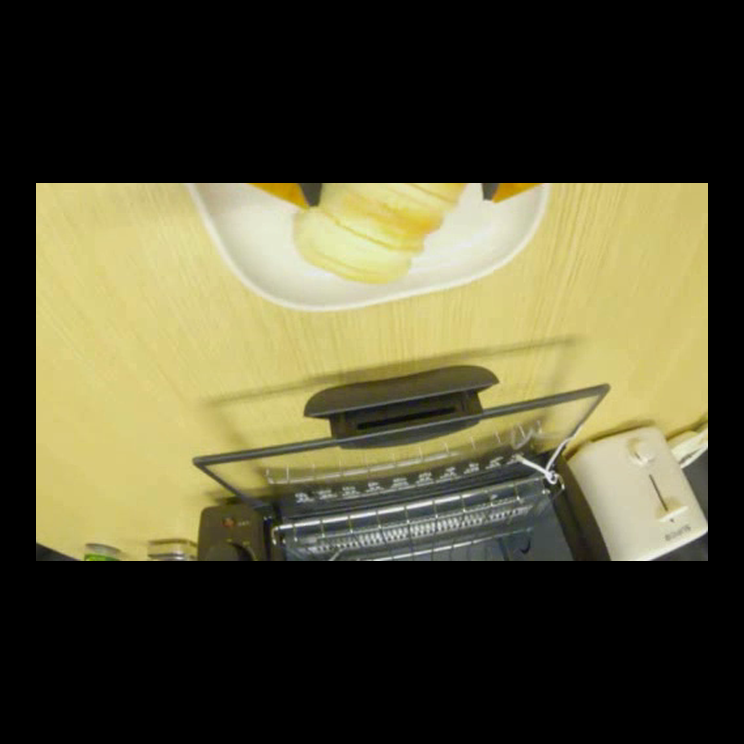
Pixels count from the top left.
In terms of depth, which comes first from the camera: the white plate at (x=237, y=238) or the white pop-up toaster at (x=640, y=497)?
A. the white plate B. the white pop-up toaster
A
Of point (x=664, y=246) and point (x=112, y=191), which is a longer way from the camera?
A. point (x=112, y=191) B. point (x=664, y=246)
B
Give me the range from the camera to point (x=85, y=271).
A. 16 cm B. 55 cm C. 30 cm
A
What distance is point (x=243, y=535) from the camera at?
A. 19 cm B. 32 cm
B
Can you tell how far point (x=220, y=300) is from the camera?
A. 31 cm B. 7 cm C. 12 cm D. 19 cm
D
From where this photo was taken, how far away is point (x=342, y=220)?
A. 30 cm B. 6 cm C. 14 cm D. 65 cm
C
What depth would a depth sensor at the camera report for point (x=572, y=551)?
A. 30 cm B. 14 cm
A
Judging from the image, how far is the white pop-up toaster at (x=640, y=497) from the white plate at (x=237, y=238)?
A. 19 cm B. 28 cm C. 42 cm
C
